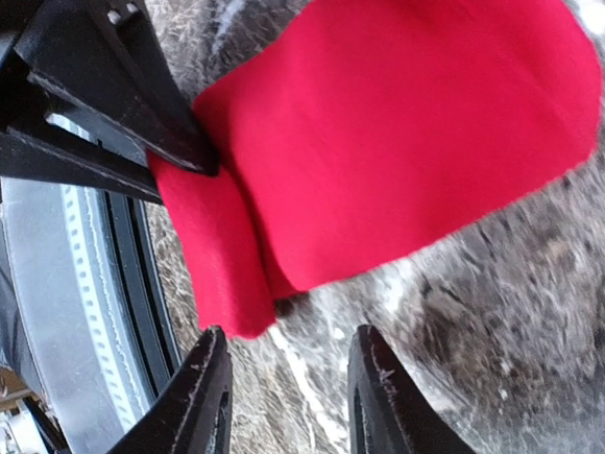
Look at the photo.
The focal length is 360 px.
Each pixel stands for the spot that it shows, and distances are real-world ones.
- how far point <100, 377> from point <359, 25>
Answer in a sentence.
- The distance of point <100, 377> from point <359, 25> is about 30.2cm.
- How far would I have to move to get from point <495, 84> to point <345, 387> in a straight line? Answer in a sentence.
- A string stretched from point <495, 84> to point <345, 387> would measure 10.3cm.
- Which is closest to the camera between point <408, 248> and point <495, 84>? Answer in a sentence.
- Of point <408, 248> and point <495, 84>, nearest the camera position is point <495, 84>.
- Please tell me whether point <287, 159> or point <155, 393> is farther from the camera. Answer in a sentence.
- Seen from the camera, of point <287, 159> and point <155, 393> the further one is point <155, 393>.
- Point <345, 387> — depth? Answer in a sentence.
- Point <345, 387> lies at roughly 11.4cm from the camera.
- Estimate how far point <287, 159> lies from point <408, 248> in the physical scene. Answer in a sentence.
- The estimated distance from point <287, 159> to point <408, 248> is 4.5cm.
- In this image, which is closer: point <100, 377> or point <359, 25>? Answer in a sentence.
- Looking at point <100, 377> and point <359, 25>, what sits nearer the lens is point <359, 25>.
